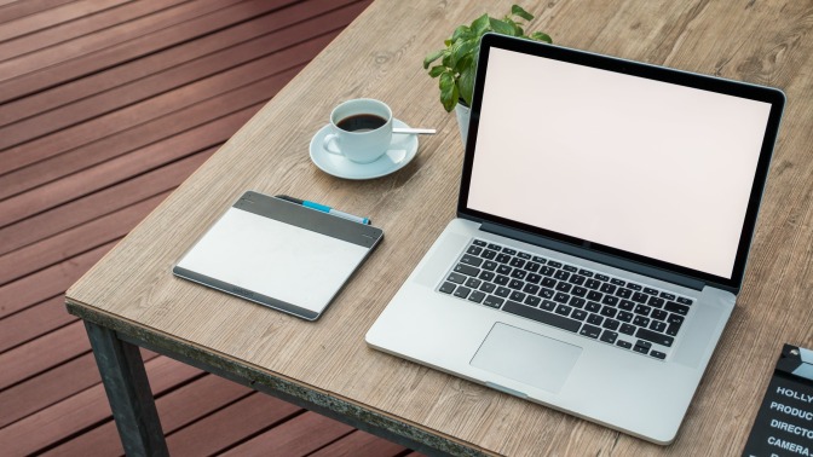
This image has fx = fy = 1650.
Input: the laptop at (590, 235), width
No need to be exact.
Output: 0.3 m
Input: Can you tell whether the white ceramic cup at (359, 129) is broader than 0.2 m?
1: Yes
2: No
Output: 2
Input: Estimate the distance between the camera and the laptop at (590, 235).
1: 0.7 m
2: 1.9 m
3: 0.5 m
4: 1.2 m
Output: 2
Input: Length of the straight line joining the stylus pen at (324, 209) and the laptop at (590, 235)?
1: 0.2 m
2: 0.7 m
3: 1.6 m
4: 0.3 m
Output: 4
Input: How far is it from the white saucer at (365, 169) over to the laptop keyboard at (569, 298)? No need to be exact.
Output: 0.3 m
